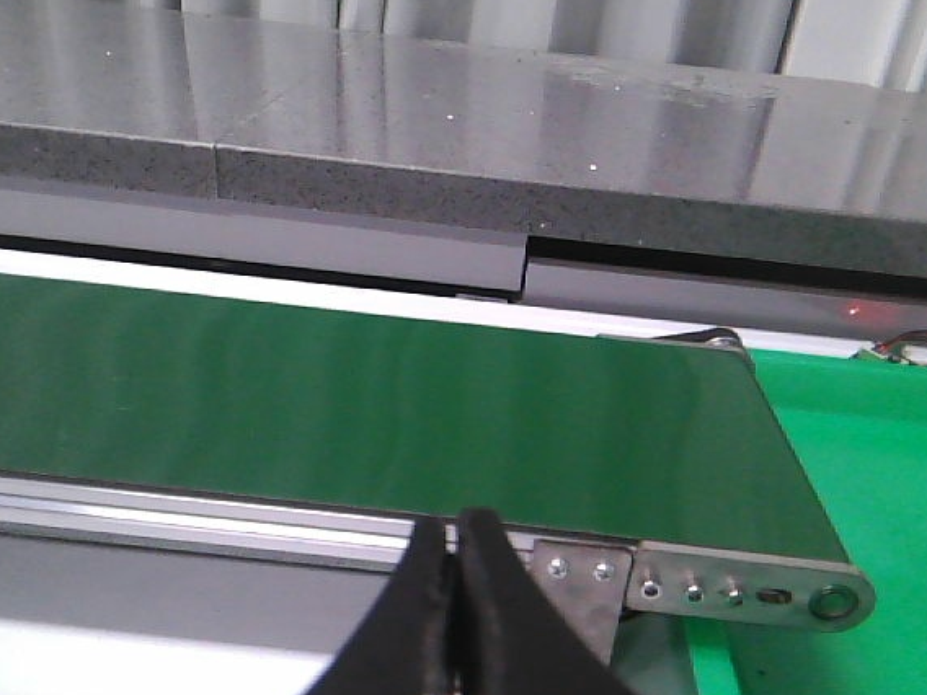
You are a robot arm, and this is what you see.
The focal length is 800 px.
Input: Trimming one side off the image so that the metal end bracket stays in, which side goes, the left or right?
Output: left
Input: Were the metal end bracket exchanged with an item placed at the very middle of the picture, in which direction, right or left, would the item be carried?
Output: right
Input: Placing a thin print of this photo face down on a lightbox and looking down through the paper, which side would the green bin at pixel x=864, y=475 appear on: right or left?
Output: left
